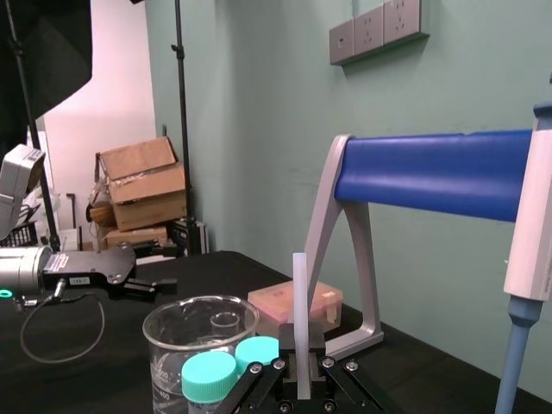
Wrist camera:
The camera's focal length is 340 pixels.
Determine whether pixel (310, 210) is positioned at a distance of less than 30 inches from the camera. Answer yes or no.
no
Determine whether pixel (151, 298) is positioned at a distance of less than 6.7 inches from the camera. Answer yes or no.
no
Determine whether pixel (356, 50) is positioned at a distance of less than 42 inches from the camera. Answer yes or no.
yes
Determine whether pixel (243, 161) is positioned at a distance of less than 100 inches from the camera. Answer yes or no.
yes
Determine whether pixel (291, 385) is positioned at a distance of less than 13 inches from the camera. Answer yes or no.
yes
Determine whether pixel (107, 271) is positioned at a distance of less than 22 inches from the camera. Answer yes or no.
yes
Say the depth of pixel (117, 47). Tell me briefly.
I'd say 92.7 inches.
